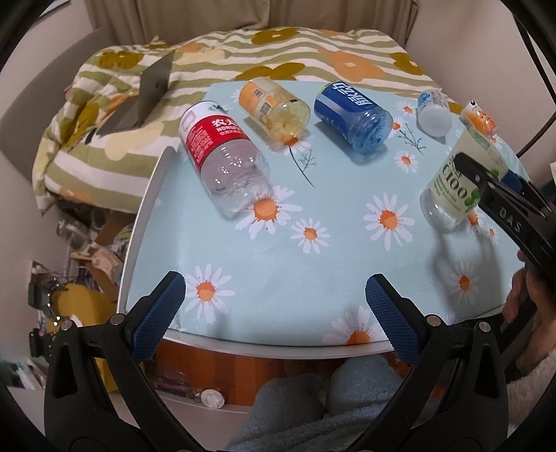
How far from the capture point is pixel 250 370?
0.722 meters

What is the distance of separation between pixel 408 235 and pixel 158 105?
85.2 cm

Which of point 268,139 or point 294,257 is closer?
point 294,257

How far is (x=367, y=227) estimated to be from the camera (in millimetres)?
207

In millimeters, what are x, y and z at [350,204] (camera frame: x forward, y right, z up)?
(219, 79, 9)

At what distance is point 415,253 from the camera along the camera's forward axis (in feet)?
0.628

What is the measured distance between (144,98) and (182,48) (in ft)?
1.891

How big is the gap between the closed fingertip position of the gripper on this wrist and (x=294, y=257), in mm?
68

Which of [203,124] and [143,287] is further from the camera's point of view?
[203,124]

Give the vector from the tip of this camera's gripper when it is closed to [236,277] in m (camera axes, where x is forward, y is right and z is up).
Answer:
(0.057, -0.036, -0.024)

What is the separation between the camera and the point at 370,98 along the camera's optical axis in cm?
30.9

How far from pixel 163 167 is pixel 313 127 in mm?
198

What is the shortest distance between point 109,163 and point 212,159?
0.617 meters

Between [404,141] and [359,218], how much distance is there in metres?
0.161

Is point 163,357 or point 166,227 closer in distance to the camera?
point 166,227

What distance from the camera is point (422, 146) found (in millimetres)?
260

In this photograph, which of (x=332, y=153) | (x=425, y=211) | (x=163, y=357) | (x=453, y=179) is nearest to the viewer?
(x=453, y=179)

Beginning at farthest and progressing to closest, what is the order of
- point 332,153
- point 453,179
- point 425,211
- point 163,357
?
1. point 163,357
2. point 332,153
3. point 425,211
4. point 453,179

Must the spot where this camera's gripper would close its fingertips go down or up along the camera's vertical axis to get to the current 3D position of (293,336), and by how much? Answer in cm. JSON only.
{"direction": "down", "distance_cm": 7.1}

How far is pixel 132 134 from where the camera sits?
0.552 m

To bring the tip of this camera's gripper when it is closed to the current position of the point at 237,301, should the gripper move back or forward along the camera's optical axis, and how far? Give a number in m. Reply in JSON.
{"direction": "forward", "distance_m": 0.047}

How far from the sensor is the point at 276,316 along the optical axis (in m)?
0.171

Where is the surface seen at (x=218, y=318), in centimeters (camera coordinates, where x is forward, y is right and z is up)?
(16.9, -5.2, -9.3)

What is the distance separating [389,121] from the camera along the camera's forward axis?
21.3 cm

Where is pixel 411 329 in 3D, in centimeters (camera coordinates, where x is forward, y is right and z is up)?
(6.1, 5.2, -4.5)

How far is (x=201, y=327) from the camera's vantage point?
0.165 m

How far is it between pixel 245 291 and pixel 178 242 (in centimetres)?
8.3
